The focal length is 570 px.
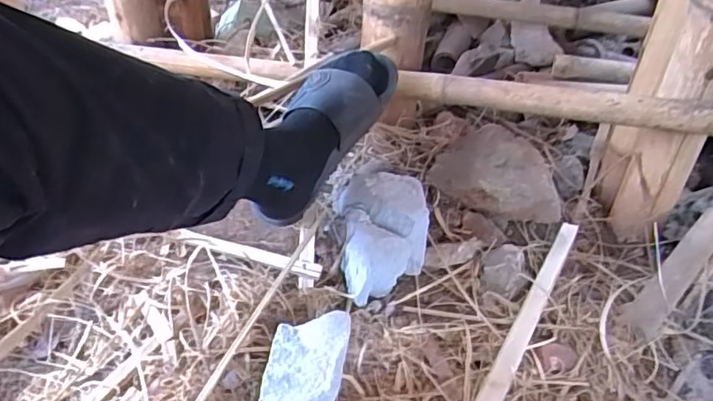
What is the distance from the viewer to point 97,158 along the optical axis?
38.3 cm

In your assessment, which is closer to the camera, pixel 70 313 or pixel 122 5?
pixel 70 313

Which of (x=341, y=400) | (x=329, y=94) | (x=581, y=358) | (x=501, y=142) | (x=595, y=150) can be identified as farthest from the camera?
(x=595, y=150)

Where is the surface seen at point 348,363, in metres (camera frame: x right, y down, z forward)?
(-0.009, 0.183, 0.640)

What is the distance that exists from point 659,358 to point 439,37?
1.014m

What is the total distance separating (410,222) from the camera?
2.453 feet

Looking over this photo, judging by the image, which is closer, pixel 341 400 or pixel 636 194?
pixel 341 400

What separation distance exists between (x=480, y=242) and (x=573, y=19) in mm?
765

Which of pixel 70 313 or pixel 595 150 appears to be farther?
pixel 595 150

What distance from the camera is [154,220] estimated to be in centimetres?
47.6

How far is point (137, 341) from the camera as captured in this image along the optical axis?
0.603m

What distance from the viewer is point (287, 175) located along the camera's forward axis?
678 mm

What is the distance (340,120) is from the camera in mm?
755

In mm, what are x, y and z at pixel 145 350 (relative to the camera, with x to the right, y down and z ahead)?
(-220, 156, 594)

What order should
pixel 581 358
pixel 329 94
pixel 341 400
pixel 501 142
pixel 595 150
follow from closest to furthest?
pixel 341 400 → pixel 581 358 → pixel 329 94 → pixel 501 142 → pixel 595 150

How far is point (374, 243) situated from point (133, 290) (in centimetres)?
29.0

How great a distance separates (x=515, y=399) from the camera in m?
0.626

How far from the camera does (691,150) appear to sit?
0.807 metres

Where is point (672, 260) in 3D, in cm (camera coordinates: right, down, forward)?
(42.4, 8.0, 76.6)

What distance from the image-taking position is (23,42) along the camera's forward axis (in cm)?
32.8

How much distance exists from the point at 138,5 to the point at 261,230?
1.586 feet

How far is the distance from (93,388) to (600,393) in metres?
0.538

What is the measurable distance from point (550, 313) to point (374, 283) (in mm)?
227
